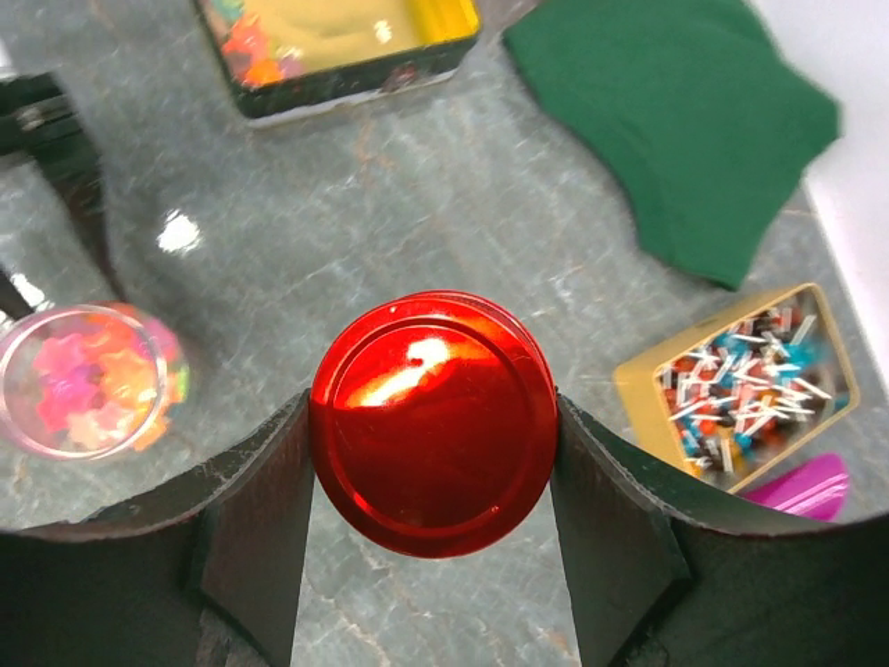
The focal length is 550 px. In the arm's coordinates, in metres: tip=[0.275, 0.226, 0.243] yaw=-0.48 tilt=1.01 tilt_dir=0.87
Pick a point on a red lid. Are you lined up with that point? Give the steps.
Red lid: pixel (436, 417)
Where the gripper would land if it went straight down: (434, 410)
Offset right in the picture ≈ -0.005 m
Offset up in the picture ≈ -0.001 m
Picture right, in the arm's axes = (cos(yaw), sin(yaw)) = (cos(-0.48), sin(-0.48)) = (0.887, -0.462)
Picture up, in the arm's axes = (-sin(yaw), cos(yaw)) = (0.462, 0.887)
Move = offset right * picture right + offset up * picture up = -0.005 * (0.887, -0.462) + (-0.001) * (0.462, 0.887) = (-0.005, 0.001) m
New position = tip + move = (0.275, 0.226) + (-0.005, 0.001) = (0.270, 0.227) m
Distance to move = sqrt((-0.005)^2 + 0.001^2) = 0.005 m
Lined up (within 0.02 m)? 0.005 < 0.02, so yes
